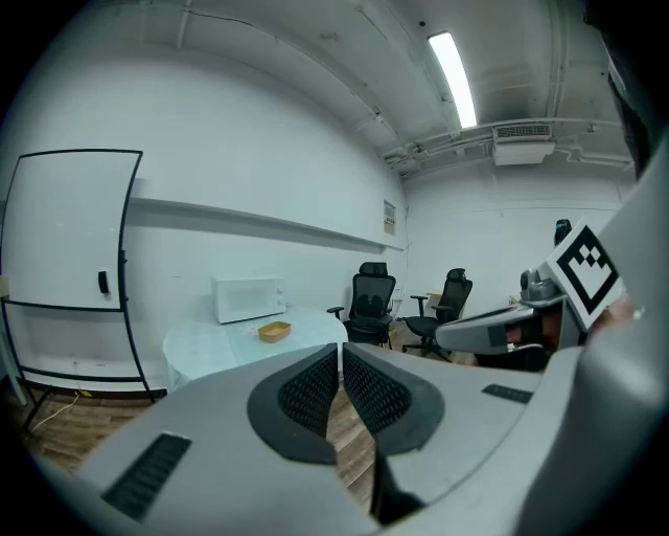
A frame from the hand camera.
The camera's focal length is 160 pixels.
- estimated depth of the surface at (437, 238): 8.5 feet.
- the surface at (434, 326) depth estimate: 5.3 feet.
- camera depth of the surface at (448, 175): 7.9 feet.
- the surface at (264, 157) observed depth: 3.6 feet.
